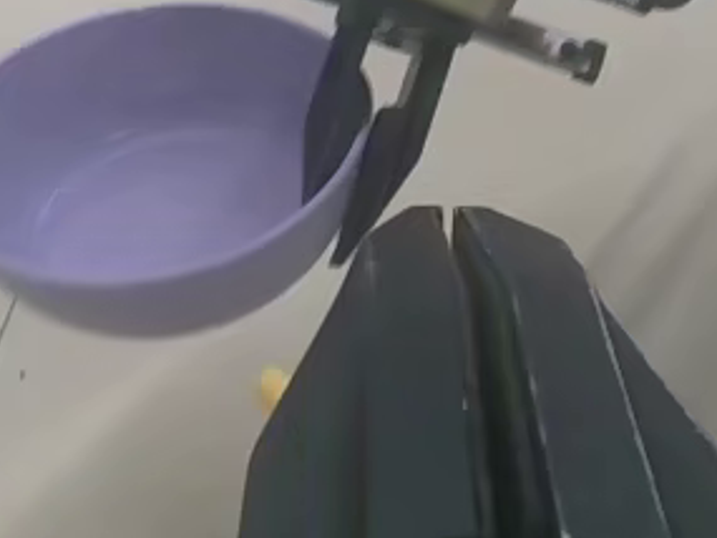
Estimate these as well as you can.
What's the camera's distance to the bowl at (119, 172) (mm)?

about 334 millimeters

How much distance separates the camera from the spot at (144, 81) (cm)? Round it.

about 34 centimeters

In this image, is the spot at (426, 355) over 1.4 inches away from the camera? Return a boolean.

true

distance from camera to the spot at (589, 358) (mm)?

about 69 millimeters

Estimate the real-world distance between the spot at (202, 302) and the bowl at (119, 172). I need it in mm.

about 85 millimeters

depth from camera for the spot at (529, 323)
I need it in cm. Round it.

about 7 centimeters

